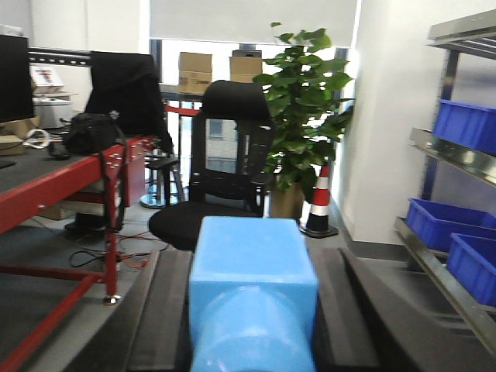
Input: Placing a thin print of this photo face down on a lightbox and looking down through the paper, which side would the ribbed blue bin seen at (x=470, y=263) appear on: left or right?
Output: left
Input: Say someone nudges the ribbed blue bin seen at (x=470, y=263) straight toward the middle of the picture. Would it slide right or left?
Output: left
